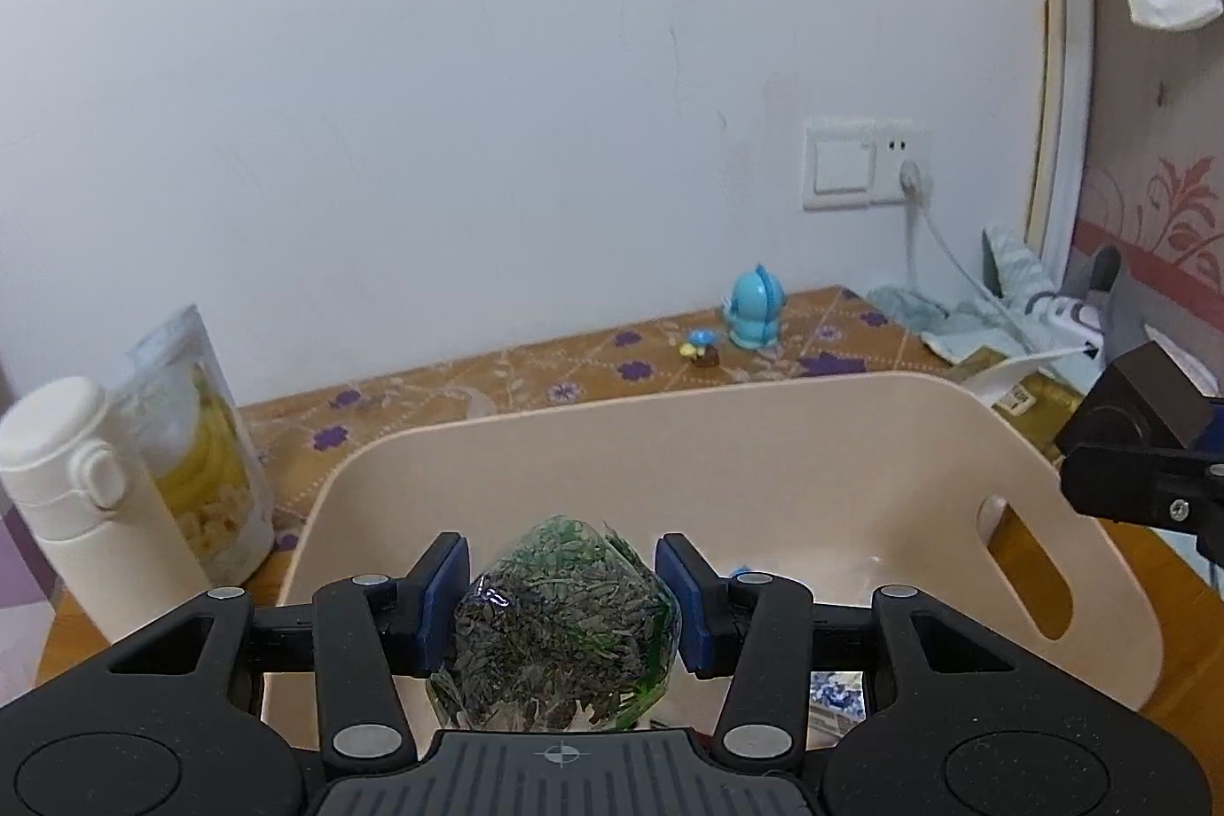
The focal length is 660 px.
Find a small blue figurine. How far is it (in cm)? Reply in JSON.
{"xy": [755, 307], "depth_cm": 52.0}
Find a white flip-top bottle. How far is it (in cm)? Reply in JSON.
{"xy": [83, 511], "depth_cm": 20.3}
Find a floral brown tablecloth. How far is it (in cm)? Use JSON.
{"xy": [567, 373], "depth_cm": 53.7}
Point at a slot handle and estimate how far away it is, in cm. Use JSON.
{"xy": [1037, 573], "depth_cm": 30.2}
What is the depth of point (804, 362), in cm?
52.0
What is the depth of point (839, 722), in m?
0.230
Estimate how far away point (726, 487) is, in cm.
30.7
